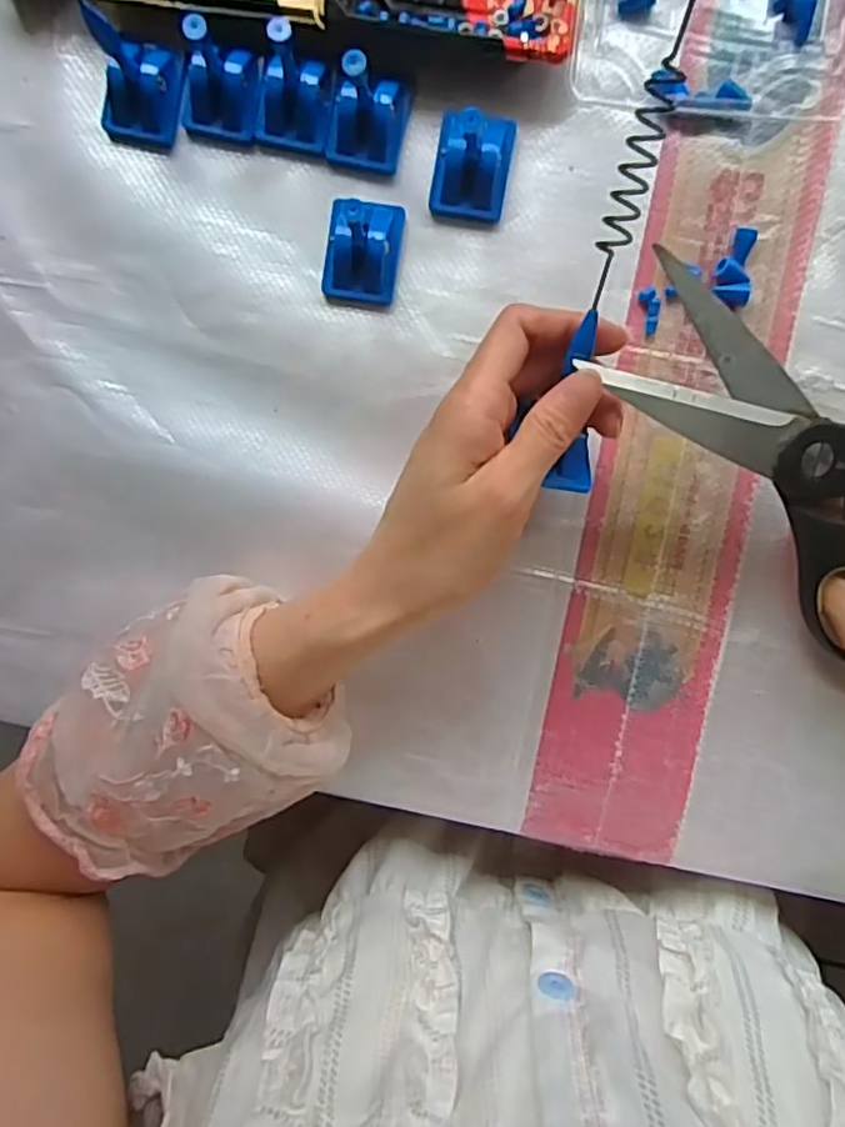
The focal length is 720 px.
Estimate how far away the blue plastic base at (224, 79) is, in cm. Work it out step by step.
Opposite edges: (199, 13), (201, 139)
Physical size ≈ 5.6 cm
Apparent size = √((201 - 199)² + (139 - 13)²) = 126 px
Distance from the camera = focal length × physical size / apparent size = 720 × 5.6 / 126 = 32.0 cm
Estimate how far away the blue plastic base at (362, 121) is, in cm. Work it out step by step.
Opposite edges: (361, 50), (341, 167)
Physical size ≈ 5.3 cm
Apparent size = √((361 - 341)² + (167 - 50)²) = 119 px
Distance from the camera = focal length × physical size / apparent size = 720 × 5.3 / 119 = 32.1 cm
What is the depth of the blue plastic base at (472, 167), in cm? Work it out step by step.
Opposite edges: (479, 110), (460, 222)
Physical size ≈ 5.2 cm
Apparent size = √((479 - 460)² + (222 - 110)²) = 114 px
Distance from the camera = focal length × physical size / apparent size = 720 × 5.2 / 114 = 32.8 cm
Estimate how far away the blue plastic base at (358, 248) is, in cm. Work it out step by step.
Opposite edges: (372, 202), (357, 307)
Physical size ≈ 4.9 cm
Apparent size = √((372 - 357)² + (307 - 202)²) = 106 px
Distance from the camera = focal length × physical size / apparent size = 720 × 4.9 / 106 = 33.3 cm
